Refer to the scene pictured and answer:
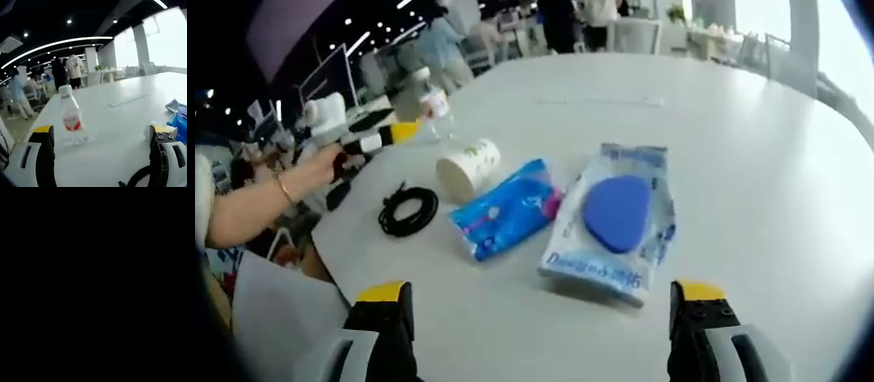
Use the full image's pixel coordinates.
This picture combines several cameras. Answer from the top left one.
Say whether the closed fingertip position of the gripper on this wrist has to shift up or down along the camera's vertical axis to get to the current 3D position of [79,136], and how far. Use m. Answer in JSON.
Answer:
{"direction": "down", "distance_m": 0.080}

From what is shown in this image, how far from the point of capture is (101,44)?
5.08 meters

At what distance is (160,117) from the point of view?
23.0 centimetres

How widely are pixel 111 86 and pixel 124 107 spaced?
0.49 m

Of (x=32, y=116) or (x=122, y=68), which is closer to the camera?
(x=32, y=116)

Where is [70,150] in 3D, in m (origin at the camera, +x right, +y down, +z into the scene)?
(-0.070, 0.165, 0.192)

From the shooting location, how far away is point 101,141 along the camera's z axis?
0.21 m

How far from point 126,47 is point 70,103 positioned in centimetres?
402.4

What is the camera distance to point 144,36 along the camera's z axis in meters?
1.98

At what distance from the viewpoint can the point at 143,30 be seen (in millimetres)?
1879

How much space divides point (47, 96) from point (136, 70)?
3480mm

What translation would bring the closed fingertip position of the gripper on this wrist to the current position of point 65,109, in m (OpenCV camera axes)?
(-0.076, -0.009, 0.059)

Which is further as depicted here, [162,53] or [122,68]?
[122,68]

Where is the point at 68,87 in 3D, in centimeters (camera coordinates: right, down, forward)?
(-5.9, -1.3, 18.4)

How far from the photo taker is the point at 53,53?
15.484 feet

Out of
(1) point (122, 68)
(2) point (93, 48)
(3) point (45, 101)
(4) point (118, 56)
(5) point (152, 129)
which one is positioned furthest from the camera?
(2) point (93, 48)

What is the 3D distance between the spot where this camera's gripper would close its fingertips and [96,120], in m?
0.21

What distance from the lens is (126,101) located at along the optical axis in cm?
44.5

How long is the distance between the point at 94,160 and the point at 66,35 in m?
4.28

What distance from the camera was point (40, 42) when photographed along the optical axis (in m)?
2.70

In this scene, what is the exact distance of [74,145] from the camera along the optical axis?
212mm

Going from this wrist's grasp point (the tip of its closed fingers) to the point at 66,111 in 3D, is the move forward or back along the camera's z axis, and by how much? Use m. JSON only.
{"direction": "forward", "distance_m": 0.059}

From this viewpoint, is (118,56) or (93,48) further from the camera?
(93,48)

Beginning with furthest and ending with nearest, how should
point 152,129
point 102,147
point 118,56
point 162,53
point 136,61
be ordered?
point 118,56 > point 136,61 > point 162,53 > point 102,147 > point 152,129

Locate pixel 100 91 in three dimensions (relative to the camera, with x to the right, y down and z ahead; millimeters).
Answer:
(65, -23, 746)

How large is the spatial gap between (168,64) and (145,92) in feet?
7.04

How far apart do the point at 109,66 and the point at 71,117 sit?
546.3 centimetres
